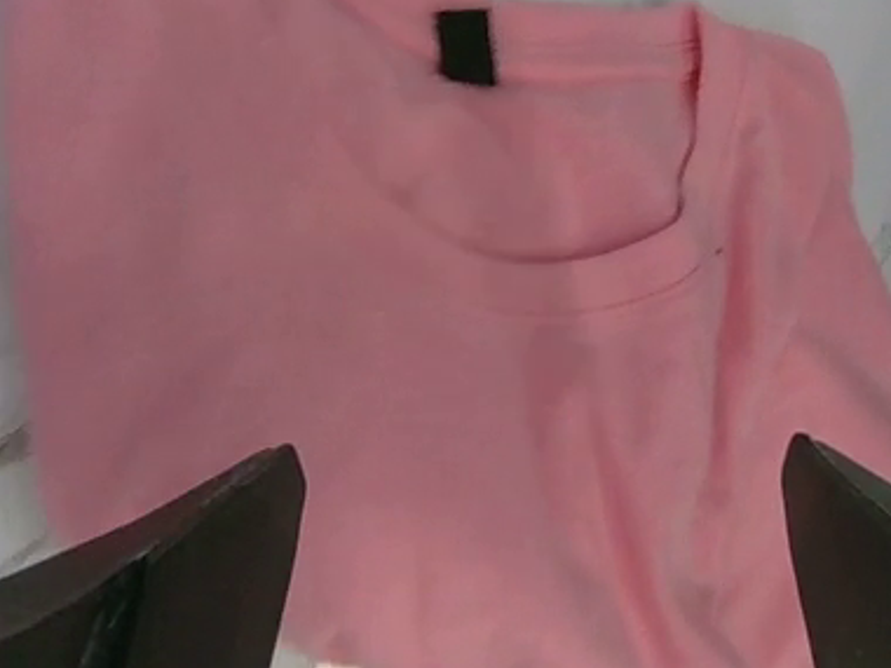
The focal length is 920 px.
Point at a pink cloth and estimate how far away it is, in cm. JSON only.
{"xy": [542, 312], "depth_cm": 26.5}
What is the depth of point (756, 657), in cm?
31.5
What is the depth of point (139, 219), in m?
0.218
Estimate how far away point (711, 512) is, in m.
0.291
